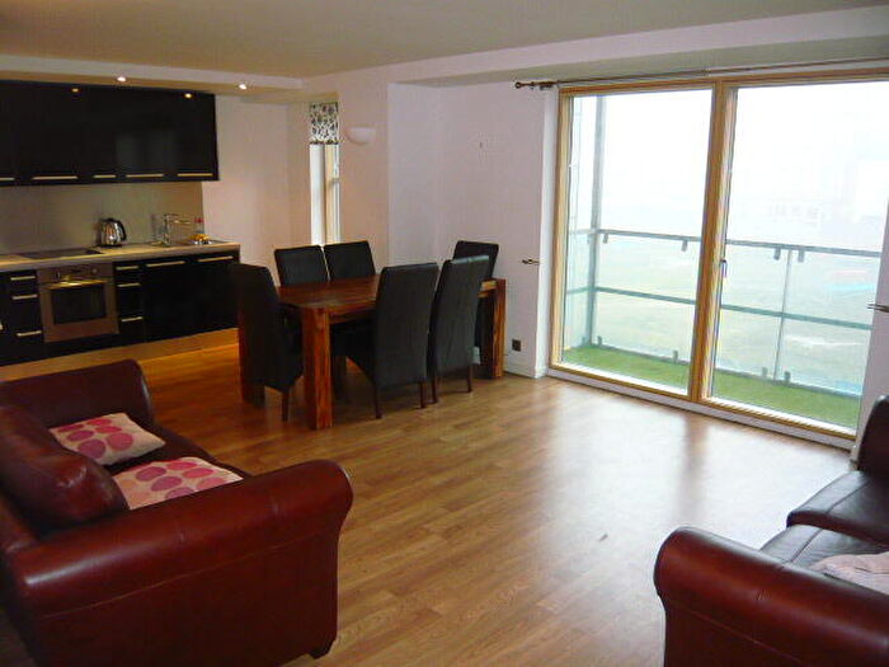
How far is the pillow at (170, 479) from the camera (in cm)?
261.7
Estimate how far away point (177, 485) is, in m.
2.557
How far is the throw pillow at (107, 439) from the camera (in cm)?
303.1
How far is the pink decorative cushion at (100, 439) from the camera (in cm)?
303.1
